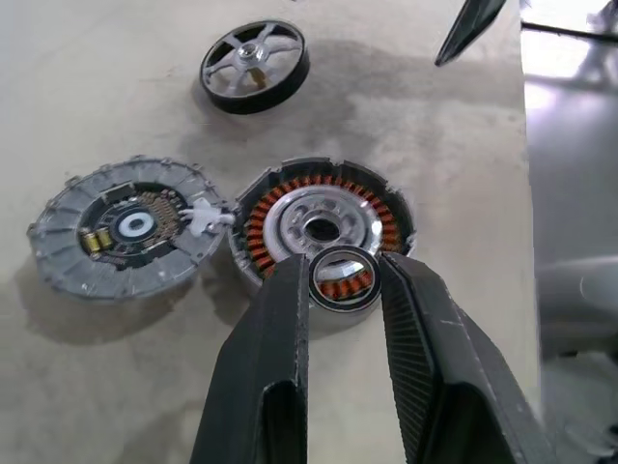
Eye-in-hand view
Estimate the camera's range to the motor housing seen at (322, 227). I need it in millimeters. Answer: 199 mm.
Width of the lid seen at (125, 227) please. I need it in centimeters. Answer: 9.0 cm.
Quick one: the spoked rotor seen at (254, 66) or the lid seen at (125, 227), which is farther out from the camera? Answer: The spoked rotor.
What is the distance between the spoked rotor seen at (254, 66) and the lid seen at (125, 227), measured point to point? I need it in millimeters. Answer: 157 mm.
